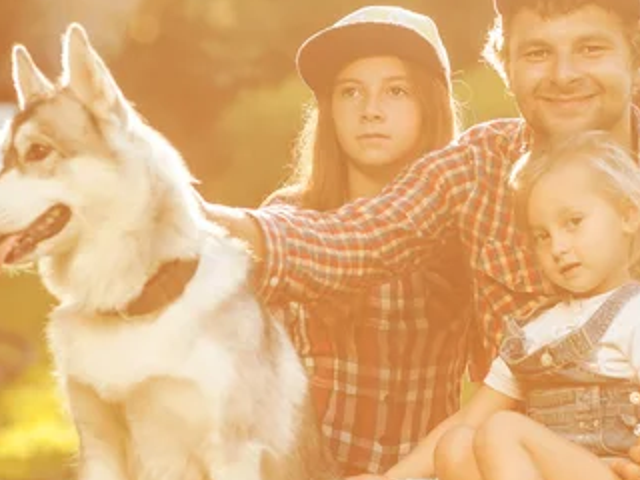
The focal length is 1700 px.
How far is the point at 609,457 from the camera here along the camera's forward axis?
4218mm

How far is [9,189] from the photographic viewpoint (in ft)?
13.2

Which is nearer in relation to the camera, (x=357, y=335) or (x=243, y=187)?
(x=357, y=335)

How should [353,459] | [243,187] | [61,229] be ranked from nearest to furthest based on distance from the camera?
[61,229], [353,459], [243,187]

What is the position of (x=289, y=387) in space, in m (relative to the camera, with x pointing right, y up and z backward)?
(-0.08, -0.38, -4.47)

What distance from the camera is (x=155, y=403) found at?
4162mm

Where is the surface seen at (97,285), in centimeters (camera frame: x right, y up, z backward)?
(-54, -11, -415)

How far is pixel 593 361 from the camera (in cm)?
417

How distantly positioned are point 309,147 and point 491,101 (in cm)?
1117

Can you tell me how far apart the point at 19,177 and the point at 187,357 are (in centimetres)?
58

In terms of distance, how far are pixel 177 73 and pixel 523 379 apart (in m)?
15.5

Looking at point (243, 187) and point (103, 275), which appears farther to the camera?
point (243, 187)

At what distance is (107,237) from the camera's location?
415 centimetres

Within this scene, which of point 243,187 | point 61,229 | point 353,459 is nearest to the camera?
point 61,229

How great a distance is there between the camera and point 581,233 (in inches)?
167

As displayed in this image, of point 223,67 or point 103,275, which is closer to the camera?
point 103,275

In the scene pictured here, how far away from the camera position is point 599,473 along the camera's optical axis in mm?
4115

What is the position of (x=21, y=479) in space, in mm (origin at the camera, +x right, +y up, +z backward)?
(-1642, -1315, -9508)

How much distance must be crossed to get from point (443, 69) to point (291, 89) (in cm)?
1219

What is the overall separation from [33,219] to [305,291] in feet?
2.90

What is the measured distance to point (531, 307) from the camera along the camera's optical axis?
4575mm

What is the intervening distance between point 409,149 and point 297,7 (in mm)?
14186

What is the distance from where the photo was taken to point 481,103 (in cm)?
1661
